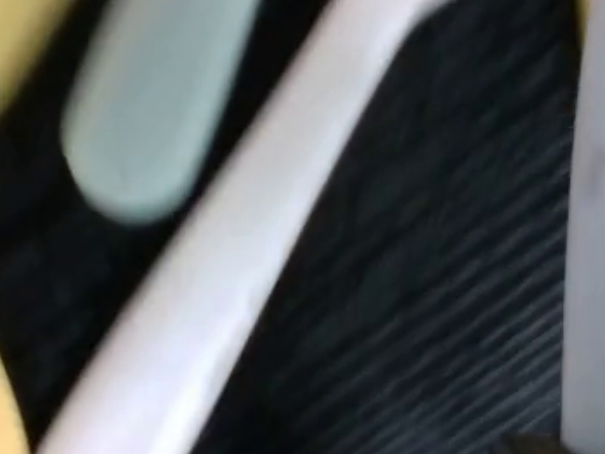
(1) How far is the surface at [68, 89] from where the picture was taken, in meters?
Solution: ~0.180m
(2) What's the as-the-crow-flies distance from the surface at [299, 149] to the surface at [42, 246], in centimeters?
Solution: ~4.8cm
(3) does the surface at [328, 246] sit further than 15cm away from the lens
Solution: yes
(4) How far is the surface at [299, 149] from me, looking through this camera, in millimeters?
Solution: ~184mm
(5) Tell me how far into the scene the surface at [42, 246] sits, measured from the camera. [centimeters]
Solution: ~18.2cm
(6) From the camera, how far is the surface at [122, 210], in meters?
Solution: ~0.183m
